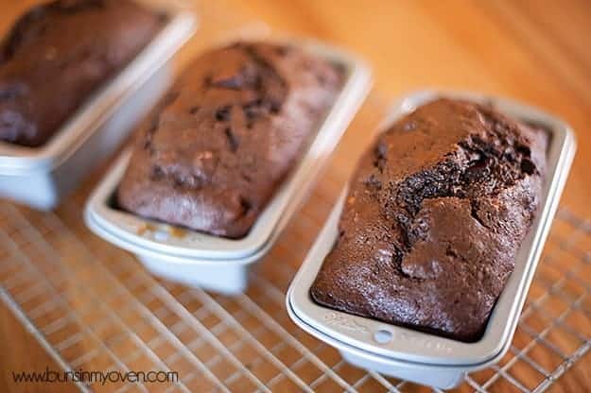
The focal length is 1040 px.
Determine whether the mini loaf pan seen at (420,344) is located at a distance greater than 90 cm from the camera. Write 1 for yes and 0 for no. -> 0
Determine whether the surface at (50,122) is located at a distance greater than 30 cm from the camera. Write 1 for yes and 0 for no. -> 1
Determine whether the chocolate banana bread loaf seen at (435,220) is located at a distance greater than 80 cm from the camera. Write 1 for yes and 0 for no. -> 0
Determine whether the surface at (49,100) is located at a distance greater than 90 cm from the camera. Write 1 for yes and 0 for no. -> 0
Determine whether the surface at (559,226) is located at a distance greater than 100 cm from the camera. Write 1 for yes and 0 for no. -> 0
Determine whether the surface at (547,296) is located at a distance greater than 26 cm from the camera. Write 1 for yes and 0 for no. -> 1
